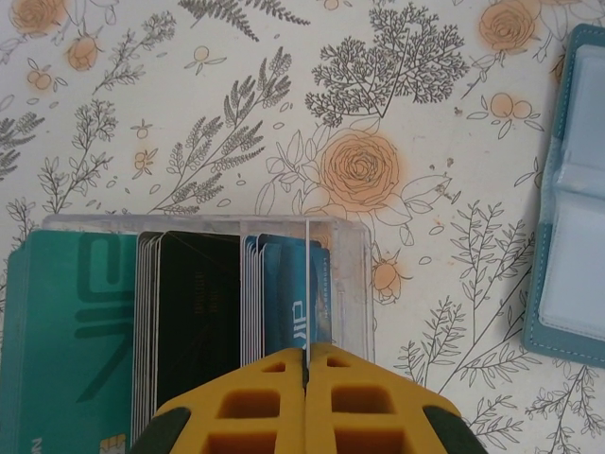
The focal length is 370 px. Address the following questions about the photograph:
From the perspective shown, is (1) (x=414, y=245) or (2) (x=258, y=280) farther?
(1) (x=414, y=245)

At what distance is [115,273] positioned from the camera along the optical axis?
0.130 metres

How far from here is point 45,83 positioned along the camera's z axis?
0.654 feet

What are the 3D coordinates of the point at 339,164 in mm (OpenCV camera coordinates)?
(21, -31, 186)

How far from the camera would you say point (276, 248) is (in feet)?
0.437

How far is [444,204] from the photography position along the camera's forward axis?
0.593ft

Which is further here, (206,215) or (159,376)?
(206,215)

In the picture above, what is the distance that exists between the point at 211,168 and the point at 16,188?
0.105m

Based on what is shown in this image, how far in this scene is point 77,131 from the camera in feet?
0.641

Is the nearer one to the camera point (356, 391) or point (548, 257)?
point (356, 391)

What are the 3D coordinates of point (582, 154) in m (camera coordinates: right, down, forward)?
(0.132, -0.034, 0.171)

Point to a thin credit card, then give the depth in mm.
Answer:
[307, 283], 129 mm

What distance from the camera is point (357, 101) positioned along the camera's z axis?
0.189 metres

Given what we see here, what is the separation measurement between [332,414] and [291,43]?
0.184 meters

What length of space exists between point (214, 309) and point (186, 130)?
0.338ft

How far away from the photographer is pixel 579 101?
0.175m

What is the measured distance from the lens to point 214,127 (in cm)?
19.1

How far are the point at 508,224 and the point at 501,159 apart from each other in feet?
0.106
